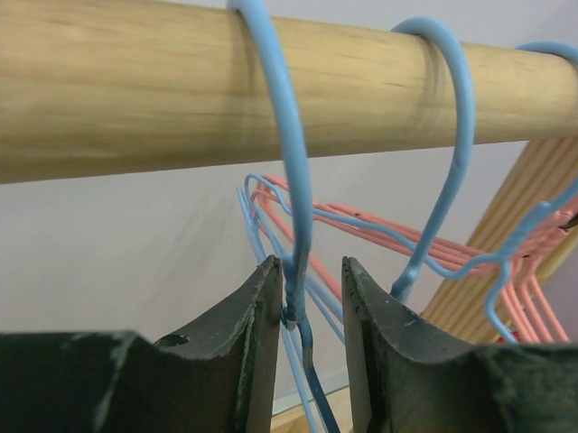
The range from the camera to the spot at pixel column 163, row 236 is 38.5 centimeters.
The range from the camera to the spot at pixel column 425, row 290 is 69.6 centimeters.
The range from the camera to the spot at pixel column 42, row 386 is 3.2 centimeters.
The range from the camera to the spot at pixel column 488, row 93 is 9.6 centimeters.
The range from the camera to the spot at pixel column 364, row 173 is 45.4 centimeters.
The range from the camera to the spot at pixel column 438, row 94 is 8.9 centimeters.
